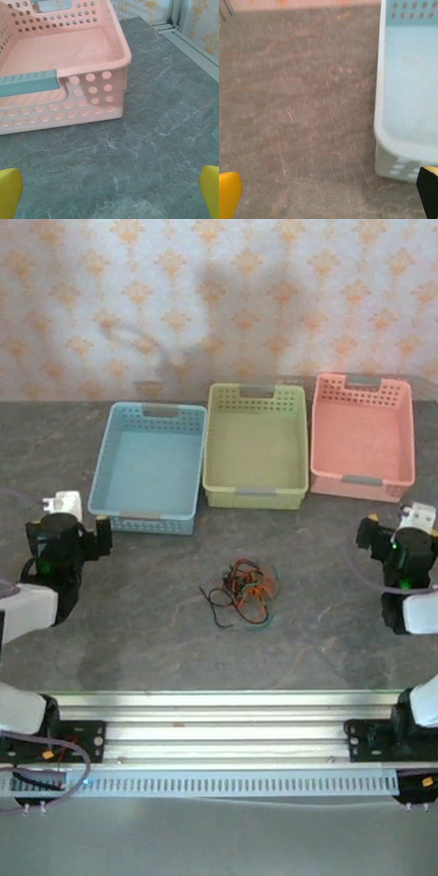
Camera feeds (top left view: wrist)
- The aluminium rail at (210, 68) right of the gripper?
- yes
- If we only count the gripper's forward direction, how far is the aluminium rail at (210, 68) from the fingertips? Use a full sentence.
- The forward offset of the aluminium rail at (210, 68) from the gripper's fingertips along the gripper's axis is 22.7 centimetres.
